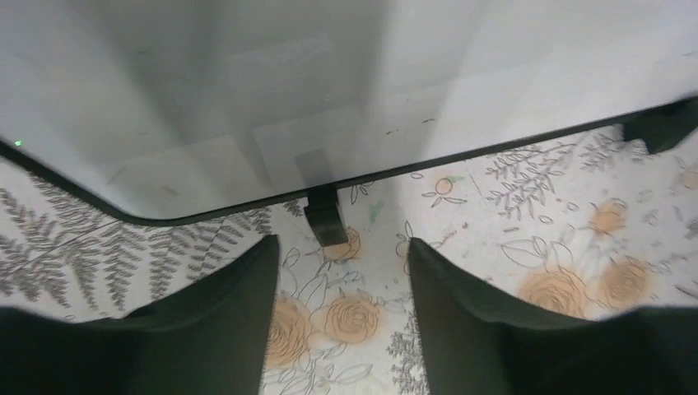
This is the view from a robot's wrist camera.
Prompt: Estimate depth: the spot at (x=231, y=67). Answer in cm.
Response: Roughly 8.3 cm from the viewpoint.

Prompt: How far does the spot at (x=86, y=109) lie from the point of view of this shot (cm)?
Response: Approximately 8.4 cm.

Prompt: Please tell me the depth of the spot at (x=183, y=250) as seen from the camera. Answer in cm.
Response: It's 16.9 cm away.

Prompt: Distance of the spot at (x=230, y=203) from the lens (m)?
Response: Somewhere near 0.140 m.

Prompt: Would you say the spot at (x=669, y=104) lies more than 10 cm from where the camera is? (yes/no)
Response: yes

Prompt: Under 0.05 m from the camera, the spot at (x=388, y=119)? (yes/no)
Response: no

